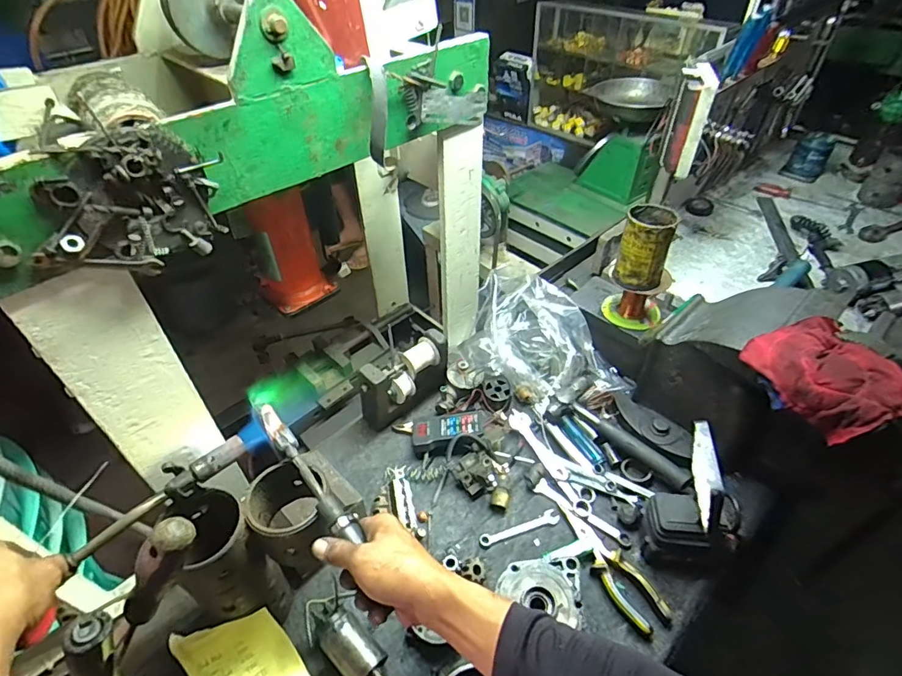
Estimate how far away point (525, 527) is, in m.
0.721
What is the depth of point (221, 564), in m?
0.530
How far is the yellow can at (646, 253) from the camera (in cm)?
77.5
